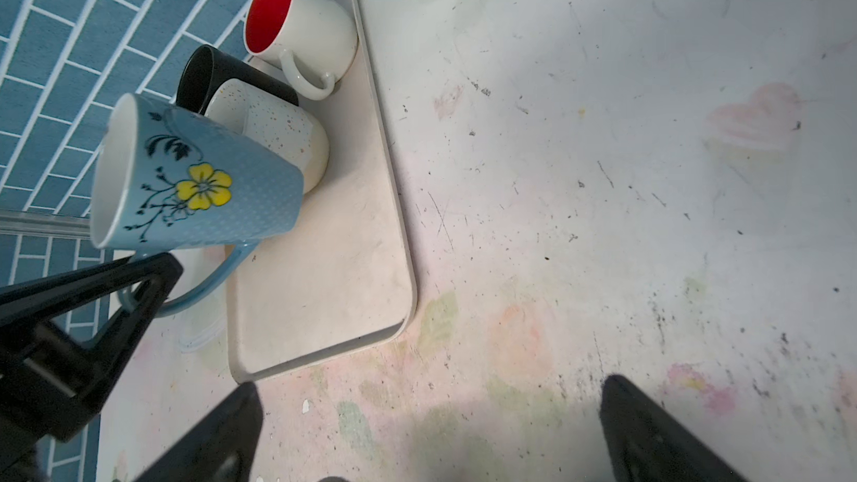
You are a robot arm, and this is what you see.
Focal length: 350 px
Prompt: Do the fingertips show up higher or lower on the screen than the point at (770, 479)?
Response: higher

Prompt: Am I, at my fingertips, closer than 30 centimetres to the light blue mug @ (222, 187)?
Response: yes

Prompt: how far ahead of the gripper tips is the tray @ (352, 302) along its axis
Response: approx. 7.1 inches

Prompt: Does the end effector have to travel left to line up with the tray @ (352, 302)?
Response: yes

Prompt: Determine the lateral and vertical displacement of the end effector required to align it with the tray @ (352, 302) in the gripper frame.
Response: 2.5 inches left, 5.3 inches down

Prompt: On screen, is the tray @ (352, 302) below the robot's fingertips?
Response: no

